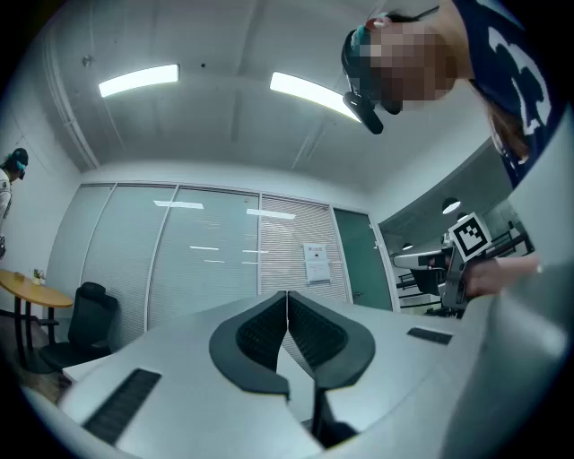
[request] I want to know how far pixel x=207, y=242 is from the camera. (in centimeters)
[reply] 130.5 centimeters.
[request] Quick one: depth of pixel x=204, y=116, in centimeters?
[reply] 167.6 centimeters.
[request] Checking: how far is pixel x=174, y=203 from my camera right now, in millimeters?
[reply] 1334 millimeters.
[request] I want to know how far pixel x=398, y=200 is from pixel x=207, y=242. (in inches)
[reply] 122.2 inches.
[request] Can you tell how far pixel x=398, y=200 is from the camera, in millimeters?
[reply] 2084 millimeters.
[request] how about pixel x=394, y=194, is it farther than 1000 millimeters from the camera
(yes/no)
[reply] Yes.
